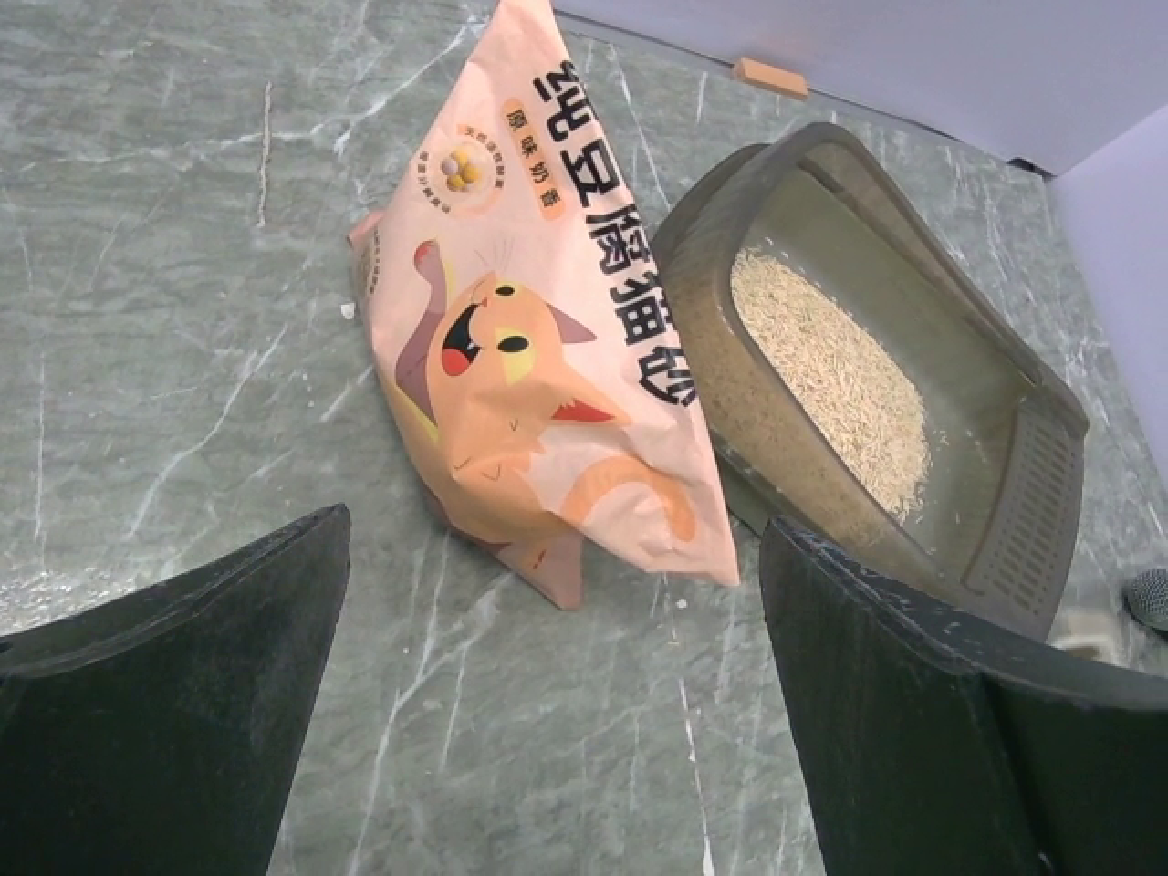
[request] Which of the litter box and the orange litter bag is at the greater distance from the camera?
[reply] The litter box.
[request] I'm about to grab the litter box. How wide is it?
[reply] 34.9 cm.
